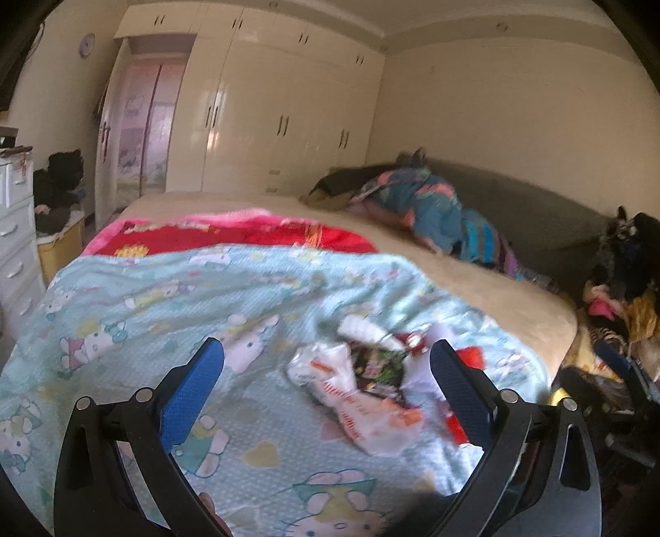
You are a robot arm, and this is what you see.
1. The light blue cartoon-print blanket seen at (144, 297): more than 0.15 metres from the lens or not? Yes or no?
Yes.
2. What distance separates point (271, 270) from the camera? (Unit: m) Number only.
0.55
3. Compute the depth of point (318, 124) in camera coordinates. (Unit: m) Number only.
2.61
